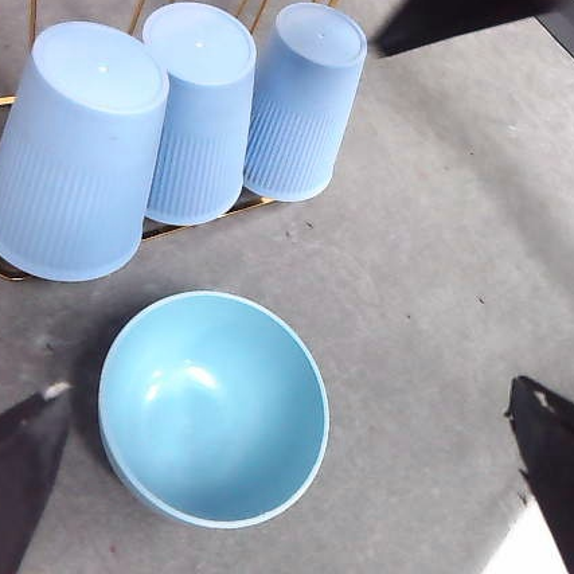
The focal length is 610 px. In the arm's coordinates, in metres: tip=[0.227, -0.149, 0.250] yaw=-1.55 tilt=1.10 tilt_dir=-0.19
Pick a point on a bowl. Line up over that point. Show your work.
Bowl: at (215, 405)
Spot straight below the gripper: below the image
Offset right in the image ≈ 0.039 m
Offset up in the image ≈ 0.103 m
Image right, in the arm's axes = (cos(yaw), sin(yaw)) = (cos(-1.55), sin(-1.55)) = (0.021, -1.000)
Image up, in the arm's axes = (-sin(yaw), cos(yaw)) = (1.000, 0.021)
Move = offset right * image right + offset up * image up = 0.039 * (0.021, -1.000) + 0.103 * (1.000, 0.021) = (0.104, -0.037) m
New position = tip + move = (0.227, -0.149) + (0.104, -0.037) = (0.331, -0.186) m
Distance to move = sqrt(0.104^2 + (-0.037)^2) = 0.110 m
Lined up to begin with (within 0.02 m)? 0.110 >= 0.02, so no
